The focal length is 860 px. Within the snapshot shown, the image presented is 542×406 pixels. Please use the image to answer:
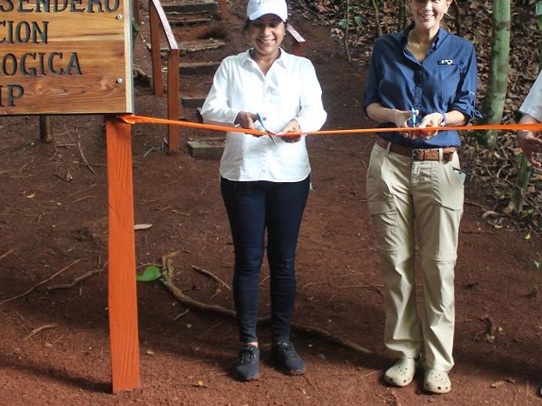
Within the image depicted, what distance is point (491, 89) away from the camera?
623 cm

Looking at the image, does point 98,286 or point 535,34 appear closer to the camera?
point 98,286

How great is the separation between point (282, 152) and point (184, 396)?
1.18 metres

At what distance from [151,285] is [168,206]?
118cm

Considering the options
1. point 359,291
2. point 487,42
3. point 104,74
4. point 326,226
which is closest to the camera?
point 104,74

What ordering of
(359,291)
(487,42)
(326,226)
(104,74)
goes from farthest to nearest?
(487,42), (326,226), (359,291), (104,74)

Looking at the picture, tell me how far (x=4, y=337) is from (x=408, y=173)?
7.33 feet

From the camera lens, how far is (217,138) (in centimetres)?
747

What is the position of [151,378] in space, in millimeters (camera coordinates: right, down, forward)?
(-561, 823, 4098)

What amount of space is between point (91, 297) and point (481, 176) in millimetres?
3370

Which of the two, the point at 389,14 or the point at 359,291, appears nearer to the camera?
the point at 359,291

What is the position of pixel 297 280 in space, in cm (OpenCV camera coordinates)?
(16, 48, 532)

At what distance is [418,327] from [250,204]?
993 millimetres

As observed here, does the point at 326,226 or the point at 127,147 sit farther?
the point at 326,226

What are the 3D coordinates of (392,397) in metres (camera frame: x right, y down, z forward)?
(0.55, 0.88, 3.92)

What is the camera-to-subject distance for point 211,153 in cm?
716

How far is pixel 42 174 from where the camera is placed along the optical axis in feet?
22.6

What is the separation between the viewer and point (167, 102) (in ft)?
25.5

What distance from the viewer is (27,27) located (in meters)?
3.62

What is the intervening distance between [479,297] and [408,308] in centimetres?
125

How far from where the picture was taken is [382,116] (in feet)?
12.7

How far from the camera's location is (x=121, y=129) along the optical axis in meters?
3.76

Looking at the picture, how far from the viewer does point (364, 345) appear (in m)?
4.49
